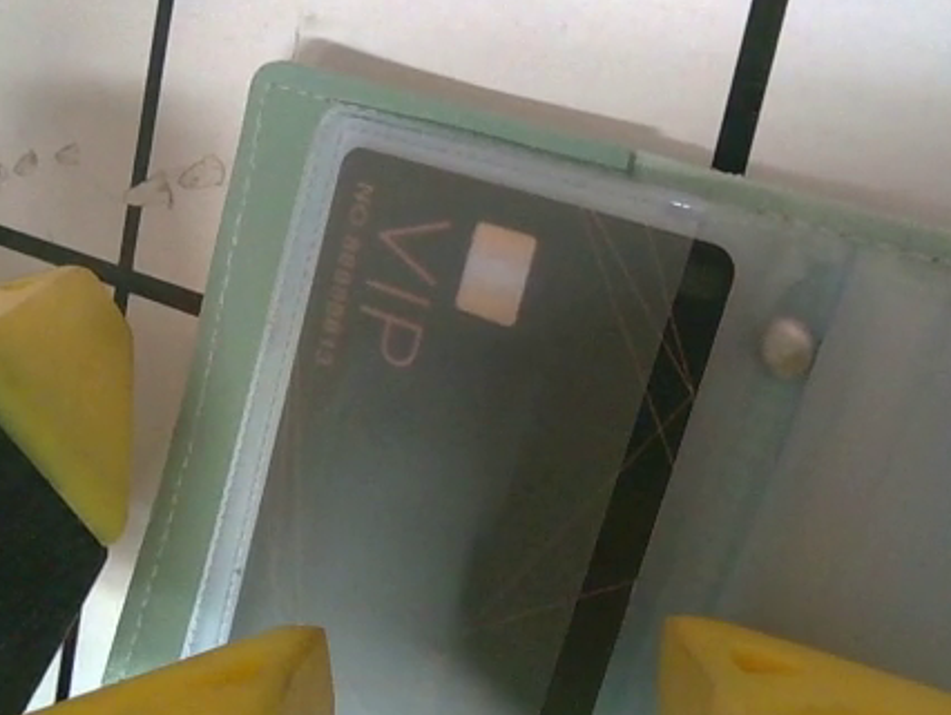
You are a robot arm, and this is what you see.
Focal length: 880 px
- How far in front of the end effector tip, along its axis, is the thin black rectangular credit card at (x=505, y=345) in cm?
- 2.7 cm
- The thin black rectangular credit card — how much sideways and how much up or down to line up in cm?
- 0.2 cm to the right, 2.5 cm up
